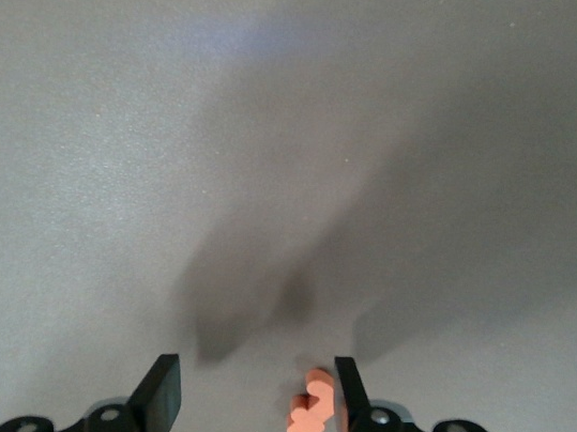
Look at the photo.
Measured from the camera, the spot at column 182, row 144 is 15.1 centimeters away.
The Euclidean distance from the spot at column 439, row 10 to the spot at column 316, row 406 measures 15.6 centimeters.
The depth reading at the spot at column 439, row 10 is 14.1 centimeters.
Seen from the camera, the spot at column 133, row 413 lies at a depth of 11.3 centimeters.
